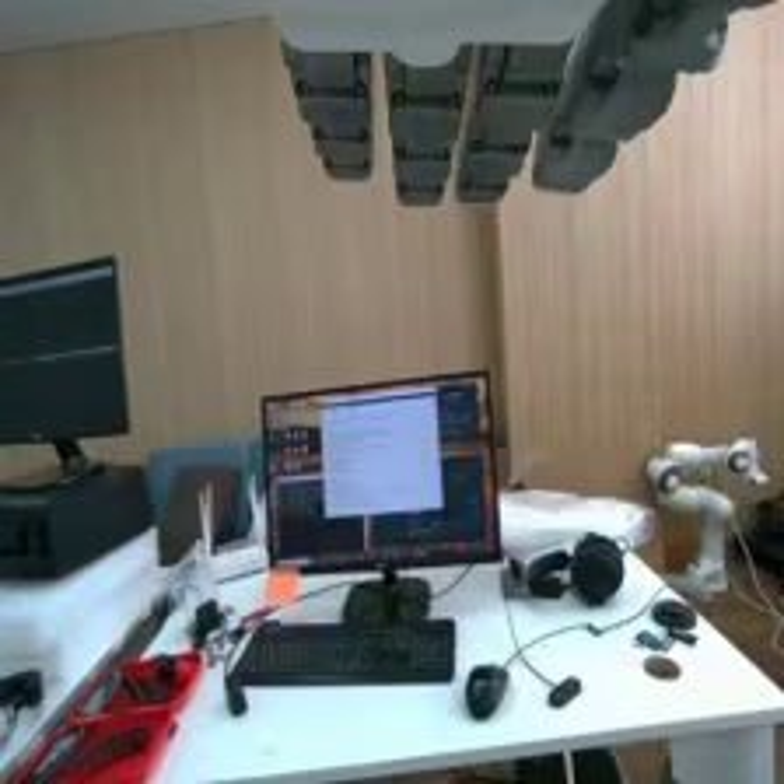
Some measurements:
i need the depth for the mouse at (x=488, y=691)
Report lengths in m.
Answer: 0.789
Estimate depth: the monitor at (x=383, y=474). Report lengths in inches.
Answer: 43.3
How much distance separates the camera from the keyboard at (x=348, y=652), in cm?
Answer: 95.4
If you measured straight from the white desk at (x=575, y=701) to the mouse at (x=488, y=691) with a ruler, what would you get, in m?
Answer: 0.146
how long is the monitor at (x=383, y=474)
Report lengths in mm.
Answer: 521
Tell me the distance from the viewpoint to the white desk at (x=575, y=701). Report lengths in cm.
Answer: 78.9
